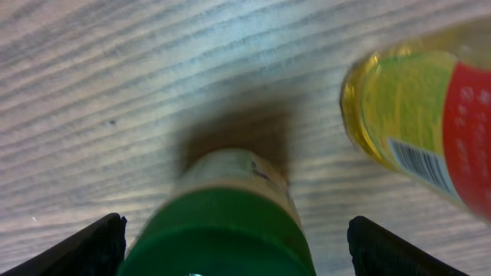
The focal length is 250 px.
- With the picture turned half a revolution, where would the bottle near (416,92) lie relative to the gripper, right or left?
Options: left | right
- left
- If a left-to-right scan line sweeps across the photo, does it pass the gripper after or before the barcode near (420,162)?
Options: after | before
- before
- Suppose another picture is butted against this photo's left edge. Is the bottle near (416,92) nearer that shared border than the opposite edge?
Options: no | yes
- no
